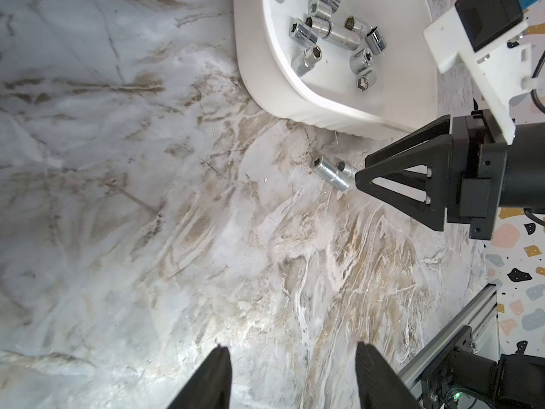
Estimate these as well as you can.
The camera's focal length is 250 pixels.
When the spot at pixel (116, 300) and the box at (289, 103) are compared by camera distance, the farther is the box at (289, 103).
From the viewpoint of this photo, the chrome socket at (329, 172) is 255 millimeters away.
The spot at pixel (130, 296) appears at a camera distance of 168 millimeters.
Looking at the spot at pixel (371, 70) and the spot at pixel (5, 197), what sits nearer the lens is the spot at pixel (5, 197).
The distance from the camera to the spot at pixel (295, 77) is 169 millimeters.
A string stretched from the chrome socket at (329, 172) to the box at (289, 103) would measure 86 millimeters.
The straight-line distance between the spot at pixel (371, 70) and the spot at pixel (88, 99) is 304 millimeters.
